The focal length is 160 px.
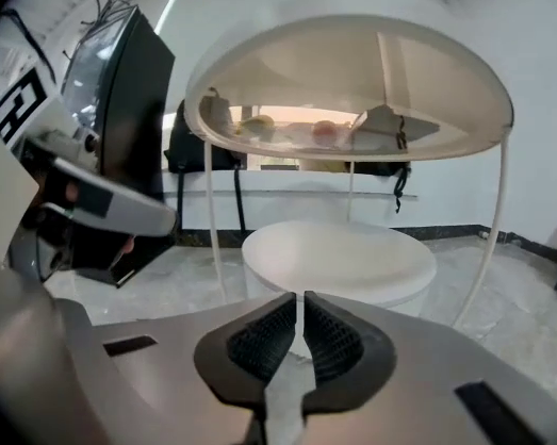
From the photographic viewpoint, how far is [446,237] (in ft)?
2.757

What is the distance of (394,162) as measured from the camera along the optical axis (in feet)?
2.225

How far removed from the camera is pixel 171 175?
0.760 m

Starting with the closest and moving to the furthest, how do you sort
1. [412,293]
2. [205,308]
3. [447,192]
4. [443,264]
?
[412,293], [205,308], [443,264], [447,192]

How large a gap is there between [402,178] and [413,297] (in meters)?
0.759

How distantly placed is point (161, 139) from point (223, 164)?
384 millimetres

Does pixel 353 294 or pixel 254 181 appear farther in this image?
pixel 254 181

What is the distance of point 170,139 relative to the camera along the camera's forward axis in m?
0.684

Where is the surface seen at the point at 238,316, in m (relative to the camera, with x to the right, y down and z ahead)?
(-0.022, 0.049, 0.078)

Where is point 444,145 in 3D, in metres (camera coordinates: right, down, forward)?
(0.385, -0.179, 0.238)

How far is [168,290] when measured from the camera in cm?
52.0

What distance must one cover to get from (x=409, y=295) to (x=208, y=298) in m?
0.544

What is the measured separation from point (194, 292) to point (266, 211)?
0.482 meters

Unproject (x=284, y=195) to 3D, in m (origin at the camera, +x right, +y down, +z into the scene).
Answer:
(0.031, -0.134, 0.792)

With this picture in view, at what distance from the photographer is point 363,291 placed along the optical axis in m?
0.210

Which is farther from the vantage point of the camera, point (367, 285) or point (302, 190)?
point (302, 190)

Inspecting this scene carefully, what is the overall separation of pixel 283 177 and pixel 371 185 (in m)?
0.464

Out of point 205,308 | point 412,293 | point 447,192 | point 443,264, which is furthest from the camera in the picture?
point 447,192

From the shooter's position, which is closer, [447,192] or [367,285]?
[367,285]

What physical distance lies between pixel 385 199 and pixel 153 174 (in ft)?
4.054

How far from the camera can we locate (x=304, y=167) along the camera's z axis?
2.660 ft

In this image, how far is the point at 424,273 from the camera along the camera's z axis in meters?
0.219

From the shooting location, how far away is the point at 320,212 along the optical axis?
0.811 m
